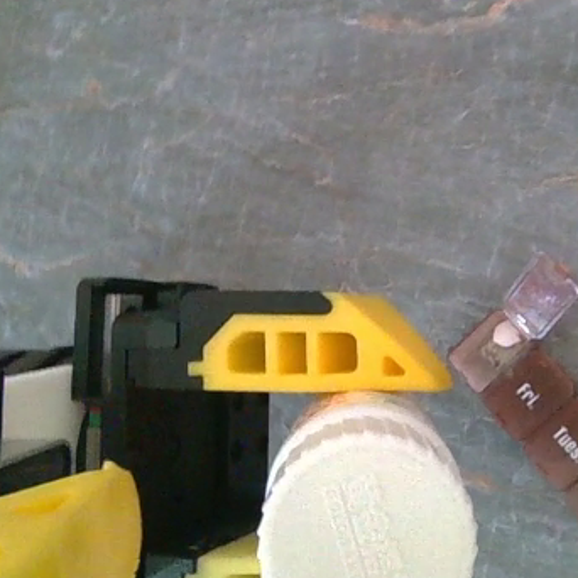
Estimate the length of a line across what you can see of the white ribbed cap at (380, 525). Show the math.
Actual size ≈ 3.9 cm
Endpoints: (266, 501), (475, 545)
Size in pixels = √((475 − 266)² + (545 − 501)²) = 214 px
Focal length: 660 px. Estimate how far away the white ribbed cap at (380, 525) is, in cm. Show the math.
Depth = focal length × actual size / size in pixels = 660 × 3.9 / 214 = 12.0 cm
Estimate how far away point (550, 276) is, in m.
0.299
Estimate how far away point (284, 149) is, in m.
0.419
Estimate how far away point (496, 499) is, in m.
0.334
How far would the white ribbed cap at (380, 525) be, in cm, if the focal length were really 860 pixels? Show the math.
Depth = focal length × actual size / size in pixels = 860 × 3.9 / 214 = 15.7 cm
